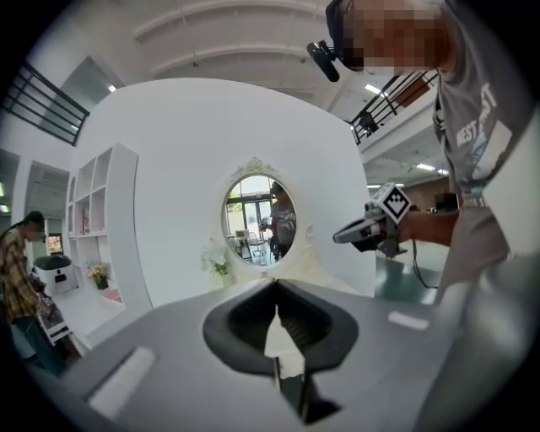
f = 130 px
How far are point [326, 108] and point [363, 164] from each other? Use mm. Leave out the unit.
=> 2862
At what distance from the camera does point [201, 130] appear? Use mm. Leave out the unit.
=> 767
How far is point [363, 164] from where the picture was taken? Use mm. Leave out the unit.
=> 2921
